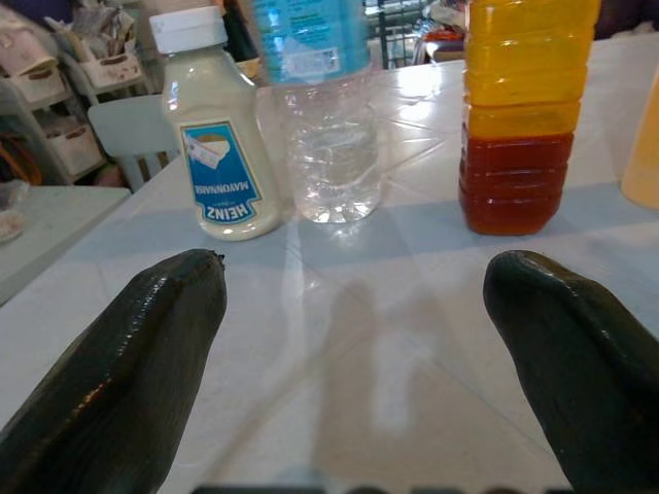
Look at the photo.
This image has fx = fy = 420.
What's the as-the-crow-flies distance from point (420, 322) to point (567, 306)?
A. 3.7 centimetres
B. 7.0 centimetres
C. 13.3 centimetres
C
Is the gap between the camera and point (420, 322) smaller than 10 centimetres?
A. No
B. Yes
A
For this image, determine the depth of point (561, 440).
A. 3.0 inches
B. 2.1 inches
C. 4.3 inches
A
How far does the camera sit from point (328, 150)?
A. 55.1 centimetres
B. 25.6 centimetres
B
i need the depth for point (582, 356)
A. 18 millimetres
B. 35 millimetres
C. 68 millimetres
C
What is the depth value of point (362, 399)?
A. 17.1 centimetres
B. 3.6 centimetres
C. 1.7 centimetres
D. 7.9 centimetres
A
